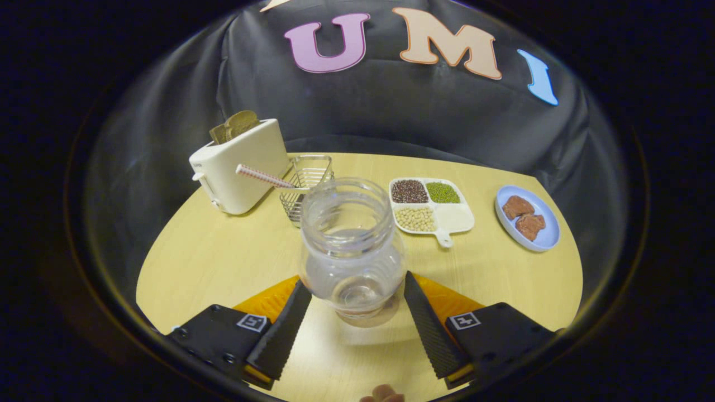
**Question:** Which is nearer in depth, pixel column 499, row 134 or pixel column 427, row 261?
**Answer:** It's pixel column 427, row 261.

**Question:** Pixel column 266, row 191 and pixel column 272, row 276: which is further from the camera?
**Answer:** Pixel column 266, row 191 is further.

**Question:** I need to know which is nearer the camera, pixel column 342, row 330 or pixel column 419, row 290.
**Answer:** I'd say pixel column 419, row 290.

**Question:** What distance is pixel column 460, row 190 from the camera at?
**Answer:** 0.362 m, roughly.

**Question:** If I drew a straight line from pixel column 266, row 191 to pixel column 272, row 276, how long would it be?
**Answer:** It comes to 0.242 m.

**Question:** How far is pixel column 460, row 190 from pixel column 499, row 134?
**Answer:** Approximately 0.348 m.

